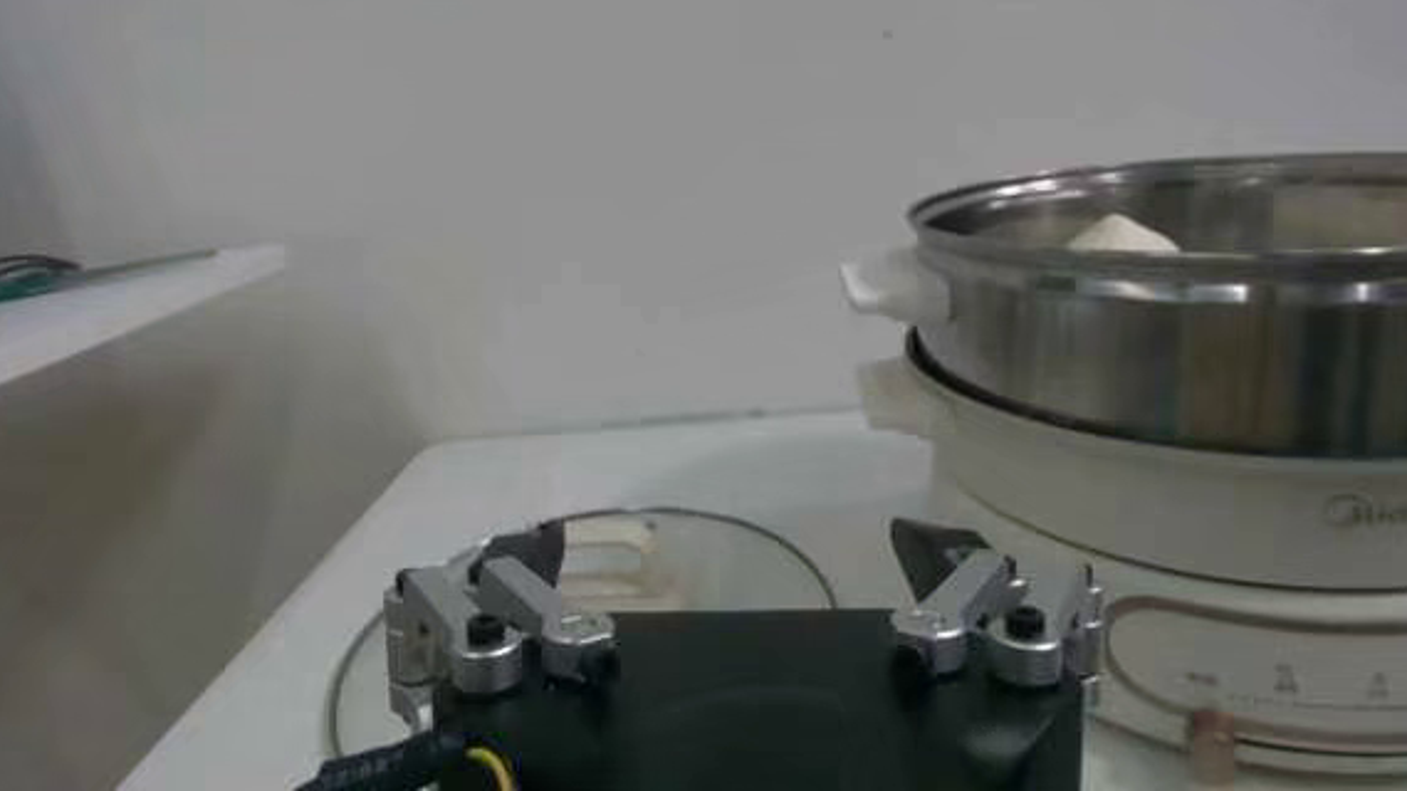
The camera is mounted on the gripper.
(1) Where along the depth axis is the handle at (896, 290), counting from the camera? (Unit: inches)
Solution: 14.9
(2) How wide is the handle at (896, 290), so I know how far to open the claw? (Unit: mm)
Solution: 50
